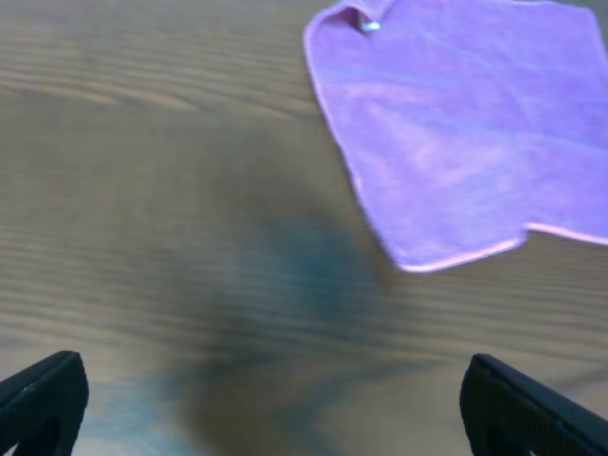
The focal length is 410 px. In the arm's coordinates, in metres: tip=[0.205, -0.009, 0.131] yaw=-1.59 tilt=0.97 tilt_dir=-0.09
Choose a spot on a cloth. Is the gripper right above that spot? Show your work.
Cloth: at (502, 143)
Going straight down, the gripper lands at: (239, 419)
Gap right in the picture ≈ 0.204 m
Gap up in the picture ≈ 0.206 m
Picture right, in the arm's axes = (cos(yaw), sin(yaw)) = (cos(-1.59), sin(-1.59)) = (-0.019, -1.000)
Picture up, in the arm's axes = (-sin(yaw), cos(yaw)) = (1.000, -0.019)
Move = gap right × picture right + gap up × picture up = 0.204 × (-0.019, -1.000) + 0.206 × (1.000, -0.019) = (0.202, -0.208) m
New position = tip + move = (0.205, -0.009) + (0.202, -0.208) = (0.407, -0.217) m
Length of the move = √(0.202² + (-0.208)²) = 0.290 m
Lined up (within 0.02 m)? 0.290 ≥ 0.02, so no
